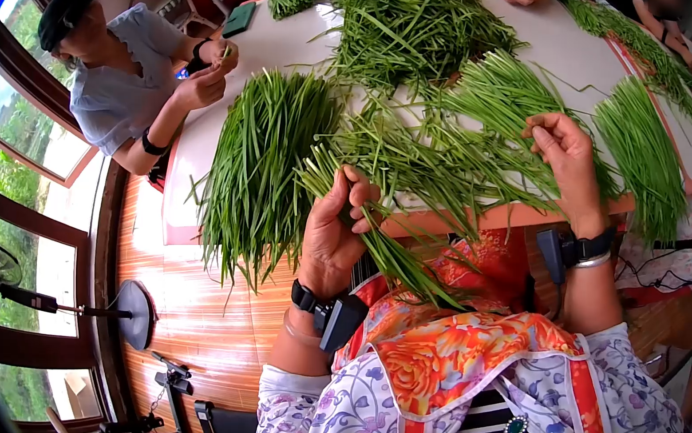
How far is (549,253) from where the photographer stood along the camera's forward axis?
10.10 inches

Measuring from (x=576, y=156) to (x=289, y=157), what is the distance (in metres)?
0.375

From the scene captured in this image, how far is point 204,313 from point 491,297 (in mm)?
1279

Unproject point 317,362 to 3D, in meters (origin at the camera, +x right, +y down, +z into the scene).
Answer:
(-0.037, 0.177, 0.295)

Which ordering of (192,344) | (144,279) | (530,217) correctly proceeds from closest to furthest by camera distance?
(530,217)
(192,344)
(144,279)

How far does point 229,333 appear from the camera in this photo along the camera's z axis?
3.724ft

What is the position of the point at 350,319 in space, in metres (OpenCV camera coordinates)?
(0.003, 0.107, 0.269)

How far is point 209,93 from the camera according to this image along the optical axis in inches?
17.39

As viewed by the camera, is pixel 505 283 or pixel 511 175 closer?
pixel 511 175

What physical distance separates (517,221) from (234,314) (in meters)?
1.219

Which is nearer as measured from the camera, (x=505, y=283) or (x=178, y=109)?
(x=178, y=109)

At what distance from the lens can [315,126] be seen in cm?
41.4

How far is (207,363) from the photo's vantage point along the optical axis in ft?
3.643

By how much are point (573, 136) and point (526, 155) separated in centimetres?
15.3

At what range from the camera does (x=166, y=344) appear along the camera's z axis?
1.127 meters

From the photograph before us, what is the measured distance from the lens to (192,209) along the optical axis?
445mm

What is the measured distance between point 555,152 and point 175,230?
603 mm

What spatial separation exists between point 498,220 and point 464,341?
7.63 inches

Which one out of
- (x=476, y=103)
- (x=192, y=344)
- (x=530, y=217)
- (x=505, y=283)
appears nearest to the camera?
(x=530, y=217)

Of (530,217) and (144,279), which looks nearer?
(530,217)

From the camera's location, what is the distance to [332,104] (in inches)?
17.31

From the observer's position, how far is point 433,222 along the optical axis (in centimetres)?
36.0

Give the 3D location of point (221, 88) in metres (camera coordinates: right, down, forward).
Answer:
(-0.255, -0.249, 0.460)
